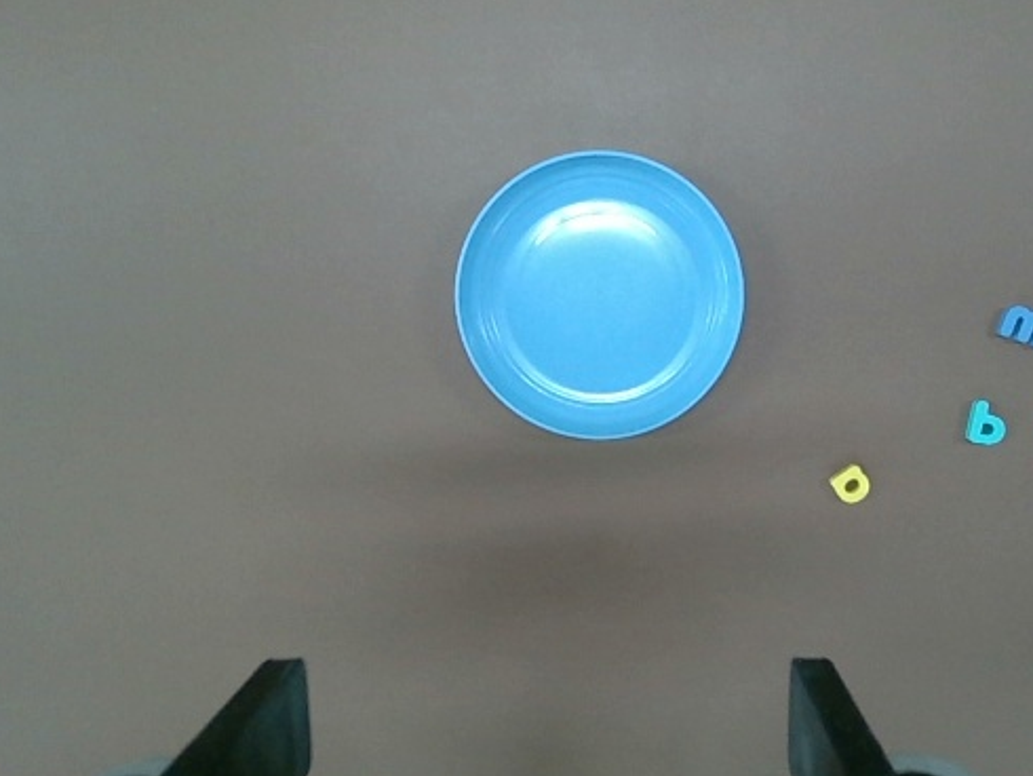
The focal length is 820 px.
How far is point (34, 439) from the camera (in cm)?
60.0
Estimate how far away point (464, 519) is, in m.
0.607
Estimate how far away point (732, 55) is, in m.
0.559
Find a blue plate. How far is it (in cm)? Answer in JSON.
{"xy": [599, 275], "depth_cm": 57.3}
